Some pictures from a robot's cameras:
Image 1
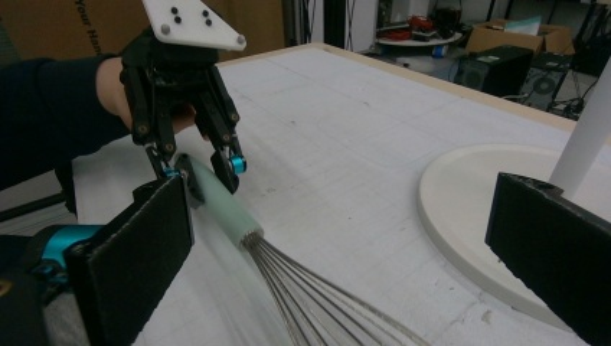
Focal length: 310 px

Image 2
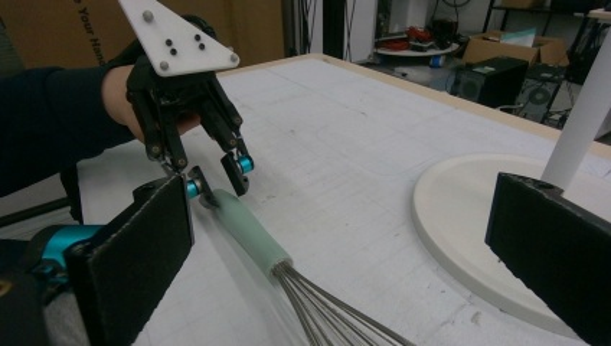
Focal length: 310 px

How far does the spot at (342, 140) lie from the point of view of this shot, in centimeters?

41.1 cm

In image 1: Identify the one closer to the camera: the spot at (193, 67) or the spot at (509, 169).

The spot at (193, 67)

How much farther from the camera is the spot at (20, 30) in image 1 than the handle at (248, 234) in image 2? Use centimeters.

129.1 cm

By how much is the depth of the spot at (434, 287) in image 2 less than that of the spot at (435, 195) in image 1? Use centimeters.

4.8 cm

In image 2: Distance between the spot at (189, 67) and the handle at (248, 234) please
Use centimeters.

12.8 cm

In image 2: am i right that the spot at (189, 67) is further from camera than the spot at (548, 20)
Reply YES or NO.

NO

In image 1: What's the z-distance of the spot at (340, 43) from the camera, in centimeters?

155.1 cm

